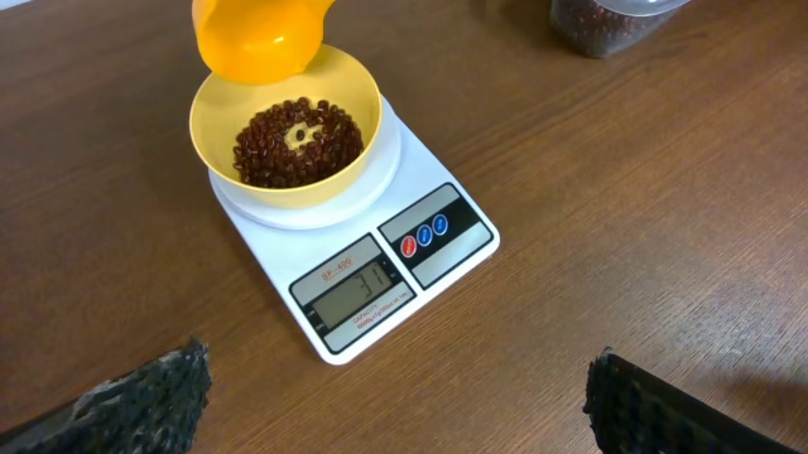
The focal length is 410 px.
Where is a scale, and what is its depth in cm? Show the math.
Position in the image: (362, 254)
Edge pixels: (268, 274), (437, 160)
Apparent span = √((437 - 268)² + (274 - 160)²) = 204 px
Physical span ≈ 15.1 cm
Depth = focal length × physical span / apparent span = 410 × 15.1 / 204 = 30.3 cm
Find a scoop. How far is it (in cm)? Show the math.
Position in the image: (259, 35)
Edge pixels: (197, 42), (321, 42)
Apparent span = 321 - 197 = 124 px
Physical span ≈ 6.8 cm
Depth = focal length × physical span / apparent span = 410 × 6.8 / 124 = 22.5 cm
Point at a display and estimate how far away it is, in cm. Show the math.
Position in the image: (366, 284)
Edge pixels: (321, 316), (384, 272)
Apparent span = √((384 - 321)² + (316 - 272)²) = 77 px
Physical span ≈ 5.1 cm
Depth = focal length × physical span / apparent span = 410 × 5.1 / 77 = 27.2 cm
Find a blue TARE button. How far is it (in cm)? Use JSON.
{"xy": [438, 222], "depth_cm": 30.2}
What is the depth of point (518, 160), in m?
0.35
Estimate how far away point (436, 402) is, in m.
0.27
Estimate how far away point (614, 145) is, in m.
0.37
